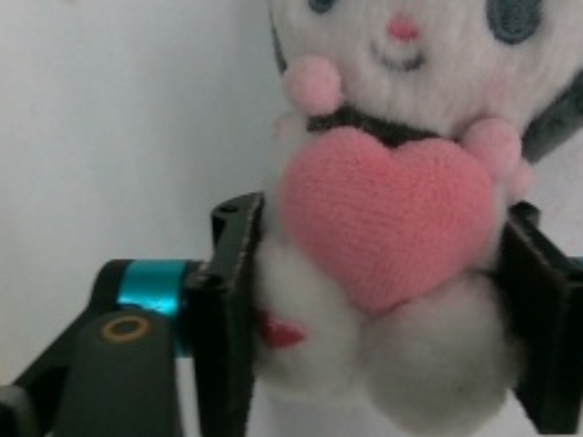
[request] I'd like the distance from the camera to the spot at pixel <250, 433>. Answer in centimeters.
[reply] 12.4
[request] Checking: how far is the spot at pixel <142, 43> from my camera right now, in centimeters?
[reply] 12.9
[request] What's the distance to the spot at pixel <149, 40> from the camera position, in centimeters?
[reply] 12.9
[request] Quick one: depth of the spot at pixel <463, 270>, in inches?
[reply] 2.9
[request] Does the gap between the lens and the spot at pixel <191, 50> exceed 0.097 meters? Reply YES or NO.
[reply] YES.
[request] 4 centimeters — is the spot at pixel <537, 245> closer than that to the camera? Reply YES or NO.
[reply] NO.
